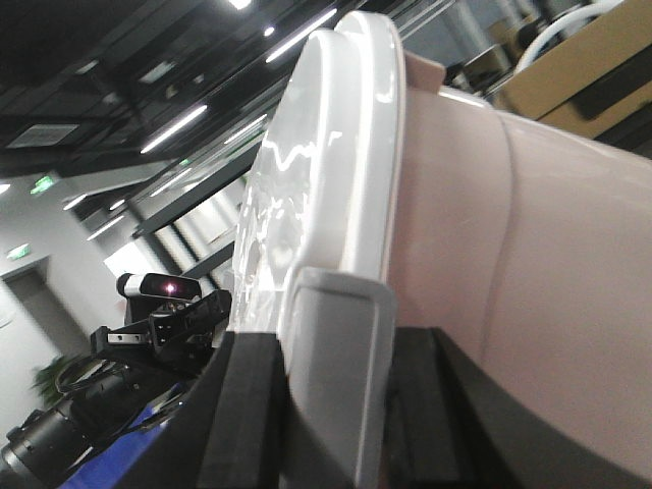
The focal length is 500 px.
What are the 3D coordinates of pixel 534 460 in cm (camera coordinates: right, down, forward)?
(2.8, 3.2, 6.9)

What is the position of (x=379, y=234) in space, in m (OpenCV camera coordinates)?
(0.012, 0.002, 0.109)

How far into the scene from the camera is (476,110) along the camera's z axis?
0.147 meters

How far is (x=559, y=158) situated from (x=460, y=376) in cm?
8.5

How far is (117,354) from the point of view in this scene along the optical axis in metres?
0.413

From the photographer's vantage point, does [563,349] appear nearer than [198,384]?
No

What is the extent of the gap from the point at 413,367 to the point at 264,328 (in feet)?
0.196

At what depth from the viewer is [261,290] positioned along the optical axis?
0.161 m

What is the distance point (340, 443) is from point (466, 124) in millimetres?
90

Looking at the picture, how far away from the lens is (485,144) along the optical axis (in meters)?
0.137

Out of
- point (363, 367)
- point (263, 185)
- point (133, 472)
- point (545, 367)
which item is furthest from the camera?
point (263, 185)

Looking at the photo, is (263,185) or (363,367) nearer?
(363,367)

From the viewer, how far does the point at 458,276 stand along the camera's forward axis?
0.122 m

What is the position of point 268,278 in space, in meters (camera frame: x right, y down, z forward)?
(-0.018, 0.016, 0.156)

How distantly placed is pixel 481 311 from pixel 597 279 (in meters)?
0.035

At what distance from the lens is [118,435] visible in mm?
460

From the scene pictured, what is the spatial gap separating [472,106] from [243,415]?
108mm

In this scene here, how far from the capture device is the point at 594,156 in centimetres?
15.2

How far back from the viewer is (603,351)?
0.132 m

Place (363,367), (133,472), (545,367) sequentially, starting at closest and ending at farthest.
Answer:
1. (133,472)
2. (363,367)
3. (545,367)

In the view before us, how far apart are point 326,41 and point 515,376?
10.1 centimetres

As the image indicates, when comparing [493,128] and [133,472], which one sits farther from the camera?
[493,128]

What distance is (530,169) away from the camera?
139mm
